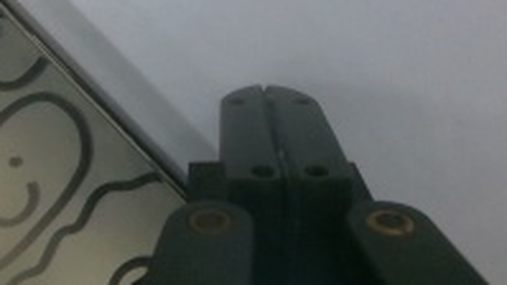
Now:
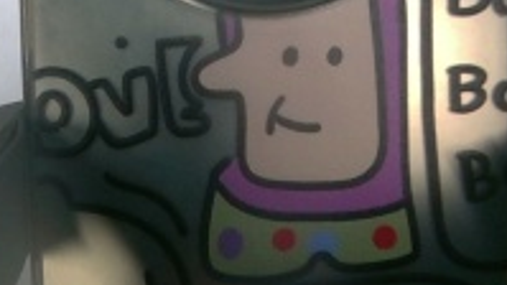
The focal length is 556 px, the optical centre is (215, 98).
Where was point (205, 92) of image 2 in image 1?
moved
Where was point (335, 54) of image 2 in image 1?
moved
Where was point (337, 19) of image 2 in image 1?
moved
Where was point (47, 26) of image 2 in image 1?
moved
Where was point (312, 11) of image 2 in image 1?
moved
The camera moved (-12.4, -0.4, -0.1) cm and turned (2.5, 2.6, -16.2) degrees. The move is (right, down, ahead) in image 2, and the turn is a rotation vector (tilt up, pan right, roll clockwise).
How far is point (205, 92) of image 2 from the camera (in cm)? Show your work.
Match in image 1: it moved, so can't triangulate
Depth by eye: about 7.6 cm
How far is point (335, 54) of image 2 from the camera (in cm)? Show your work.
Match in image 1: it moved, so can't triangulate
Depth by eye: about 7.5 cm
